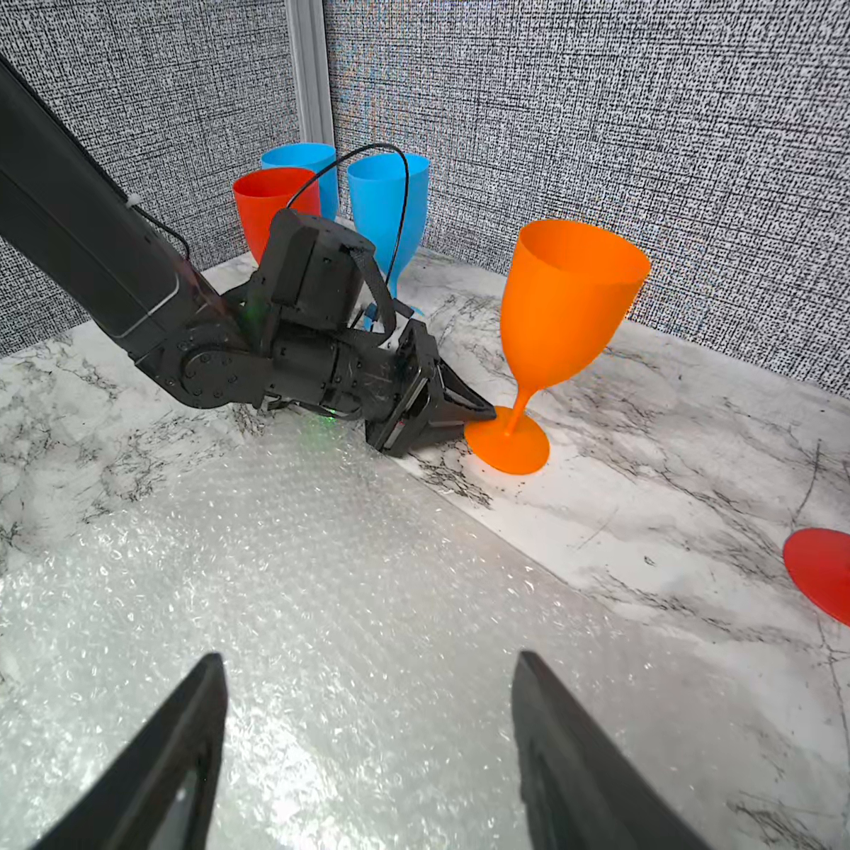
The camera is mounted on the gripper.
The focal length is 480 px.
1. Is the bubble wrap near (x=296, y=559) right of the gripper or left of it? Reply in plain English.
To line up with the bubble wrap near (x=296, y=559), the gripper must shift left.
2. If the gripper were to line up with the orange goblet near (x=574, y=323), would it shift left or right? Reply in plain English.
Compared with the jaws, the orange goblet near (x=574, y=323) is off to the right.
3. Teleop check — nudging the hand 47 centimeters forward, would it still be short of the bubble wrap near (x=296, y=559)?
no
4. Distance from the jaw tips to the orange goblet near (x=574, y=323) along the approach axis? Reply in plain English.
Along the tool axis, the orange goblet near (x=574, y=323) sits beyond the tool tip by 0.217 meters.
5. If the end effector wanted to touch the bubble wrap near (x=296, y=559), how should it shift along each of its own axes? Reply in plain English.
Measured from the fingertips in the gripper's own frame, the bubble wrap near (x=296, y=559) lies 0.059 meters to the left, 0.168 meters down and 0.216 meters forward.
